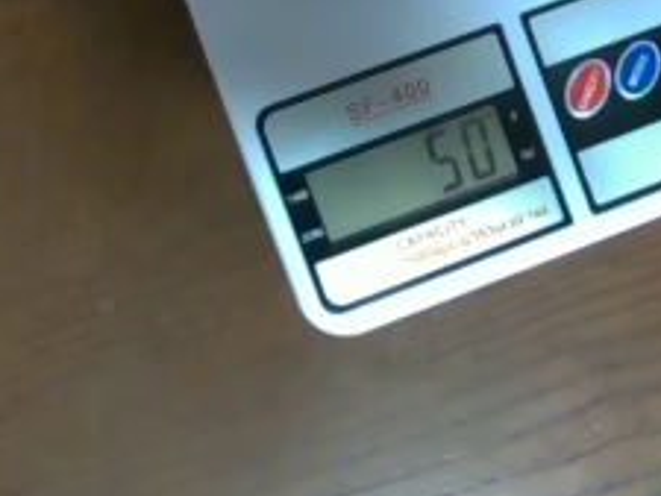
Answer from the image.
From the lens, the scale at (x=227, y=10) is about 9.5 inches away.
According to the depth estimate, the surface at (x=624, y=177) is 9.7 inches from the camera.
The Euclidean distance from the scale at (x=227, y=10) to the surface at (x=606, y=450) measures 6.1 inches.
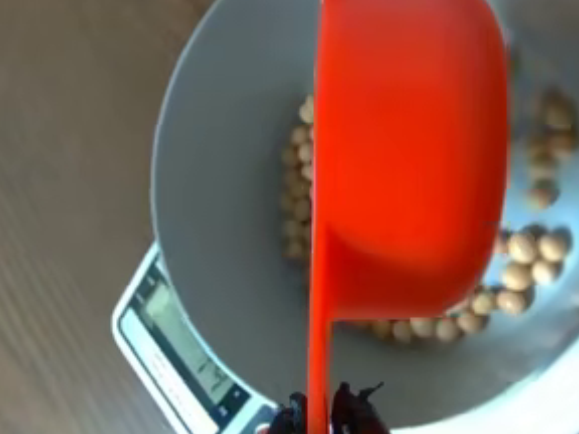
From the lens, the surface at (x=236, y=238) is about 7.5 inches away.
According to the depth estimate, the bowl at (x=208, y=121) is 7.3 inches from the camera.
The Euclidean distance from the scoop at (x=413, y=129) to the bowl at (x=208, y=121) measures 3.9 inches.
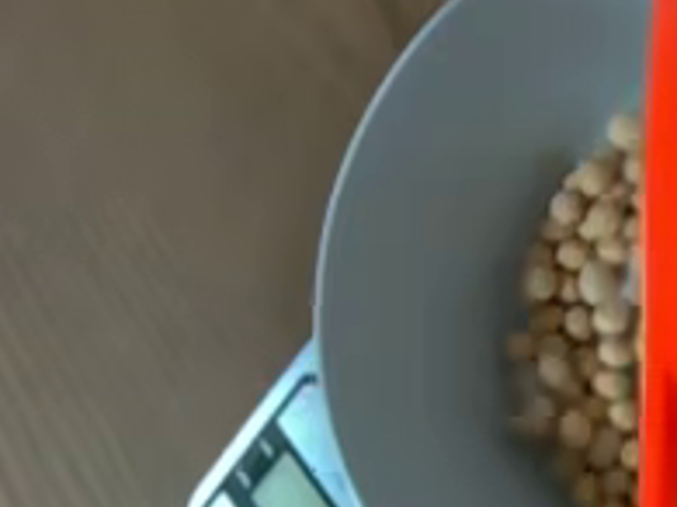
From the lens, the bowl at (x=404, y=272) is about 7.7 inches away.
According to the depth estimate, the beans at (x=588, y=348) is 7.8 inches from the camera.
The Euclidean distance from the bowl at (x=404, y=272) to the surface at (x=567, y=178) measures 1.4 inches.
